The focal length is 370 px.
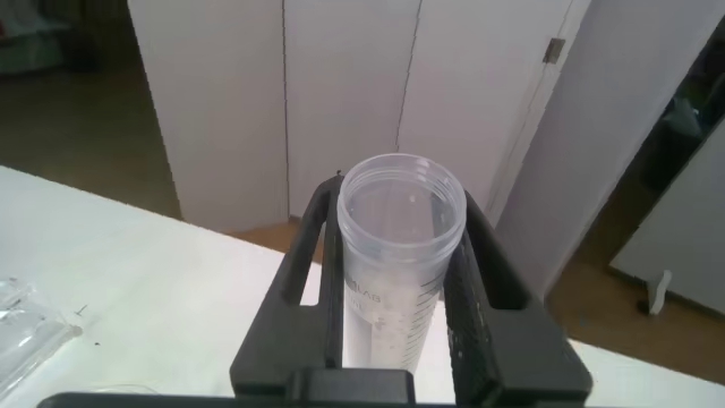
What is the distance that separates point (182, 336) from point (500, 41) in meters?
0.770

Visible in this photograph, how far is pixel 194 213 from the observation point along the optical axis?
4.489 ft

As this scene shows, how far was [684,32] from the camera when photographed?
700 millimetres

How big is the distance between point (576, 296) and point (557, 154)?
683mm

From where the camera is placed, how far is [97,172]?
5.858 ft

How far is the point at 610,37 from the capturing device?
2.524ft

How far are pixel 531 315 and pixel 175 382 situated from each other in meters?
0.337

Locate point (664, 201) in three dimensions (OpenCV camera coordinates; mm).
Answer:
(1013, -24, 1210)

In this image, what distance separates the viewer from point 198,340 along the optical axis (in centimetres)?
34.8

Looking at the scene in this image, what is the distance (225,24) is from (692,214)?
1564mm

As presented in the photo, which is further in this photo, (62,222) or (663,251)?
(663,251)

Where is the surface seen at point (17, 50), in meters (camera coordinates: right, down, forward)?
(-2.302, -1.061, 2.451)

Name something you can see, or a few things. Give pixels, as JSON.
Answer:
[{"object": "clear tube", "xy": [399, 272]}]

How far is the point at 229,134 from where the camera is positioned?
123.1 centimetres

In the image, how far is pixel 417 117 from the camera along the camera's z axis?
3.452ft

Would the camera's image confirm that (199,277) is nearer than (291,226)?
Yes

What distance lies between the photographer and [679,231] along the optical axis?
1232mm

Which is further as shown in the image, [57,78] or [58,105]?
[57,78]
